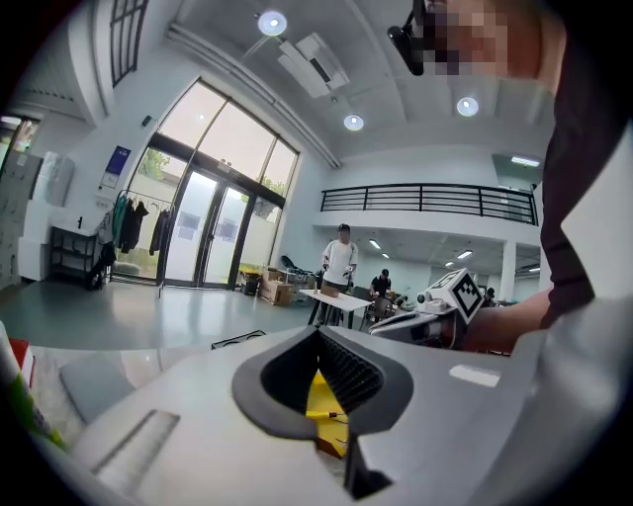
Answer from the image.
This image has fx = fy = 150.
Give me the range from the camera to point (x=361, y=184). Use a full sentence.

In this image, the depth of point (x=361, y=184) is roughly 14.0 feet.

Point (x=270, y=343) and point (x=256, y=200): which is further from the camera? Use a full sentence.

Checking point (x=270, y=343) against point (x=256, y=200), the farther from the camera turns out to be point (x=256, y=200).

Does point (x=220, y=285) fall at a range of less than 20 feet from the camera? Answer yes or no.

Yes.

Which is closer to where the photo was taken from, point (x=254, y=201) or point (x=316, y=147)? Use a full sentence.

Comparing point (x=254, y=201) with point (x=316, y=147), the nearer to the camera is point (x=254, y=201).

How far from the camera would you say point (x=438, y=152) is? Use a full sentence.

From the lens, point (x=438, y=152) is about 10.0 feet away.

